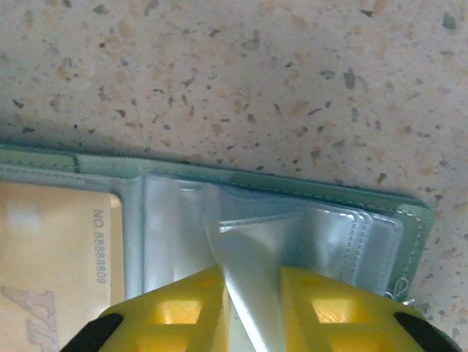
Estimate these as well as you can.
How much should the hand move in the plane perpendicular to the gripper's axis to point right at the tan credit card?
[1] left 0.06 m / up 0.01 m
[2] right 0.06 m / up 0.01 m
Answer: [1]
